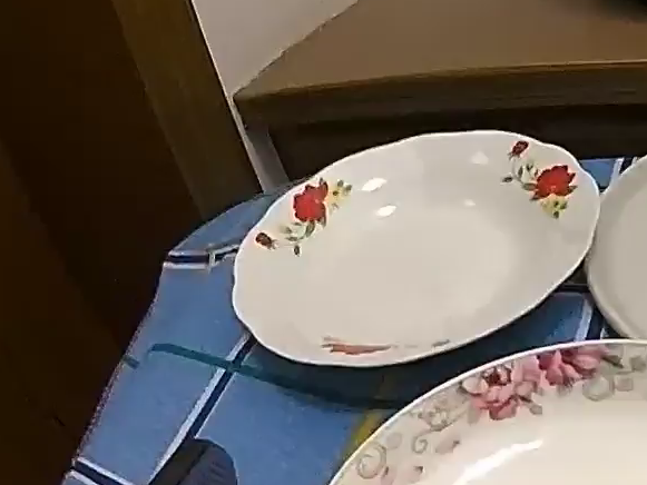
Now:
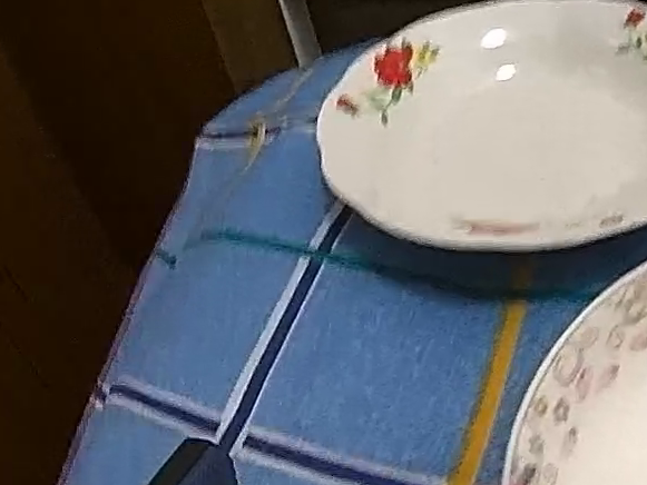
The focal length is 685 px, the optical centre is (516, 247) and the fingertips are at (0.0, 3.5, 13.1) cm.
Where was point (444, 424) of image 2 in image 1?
out of view
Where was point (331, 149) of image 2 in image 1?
[242, 280]
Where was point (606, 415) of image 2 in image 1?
out of view
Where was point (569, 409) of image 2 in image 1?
out of view
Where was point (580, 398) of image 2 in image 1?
out of view
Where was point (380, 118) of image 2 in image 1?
[293, 249]
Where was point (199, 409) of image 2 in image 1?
out of view
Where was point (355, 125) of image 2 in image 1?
[270, 256]
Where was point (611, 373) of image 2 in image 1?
[416, 471]
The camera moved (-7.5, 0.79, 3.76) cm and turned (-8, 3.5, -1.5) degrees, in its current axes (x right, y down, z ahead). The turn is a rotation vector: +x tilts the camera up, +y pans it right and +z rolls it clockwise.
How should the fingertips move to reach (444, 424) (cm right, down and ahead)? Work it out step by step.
Match in image 1: out of view, so can't triangulate
Depth by eye ≈ 19.6 cm
Right of the camera = (x − centre x) × depth ÷ focal length = (444 − 516) × 19.6 ÷ 685 = -2.1 cm
Down from the camera = (y − centre y) × depth ÷ focal length = (424 − 247) × 19.6 ÷ 685 = 5.1 cm
From the fingertips = (right, down, depth) − fingertips = (-2.1, 5.1, 19.6) − (0.0, 3.5, 13.1) = (-2.1, 1.6, 6.5) cm
Is that point where the fingertips would close? no
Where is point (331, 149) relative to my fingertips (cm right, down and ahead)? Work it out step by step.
Match in image 1: (242, 280)
Lens distortion: too large to triangulate
Depth by eye ≈ 25.7 cm
Right of the camera ≈ -7.2 cm
Down from the camera ≈ -3.8 cm
From the fingertips = (right, down, depth) − fingertips = (-7.2, -3.8, 25.7) − (0.0, 3.5, 13.1) = (-7.2, -7.3, 12.6) cm
Is that point where the fingertips would close? no
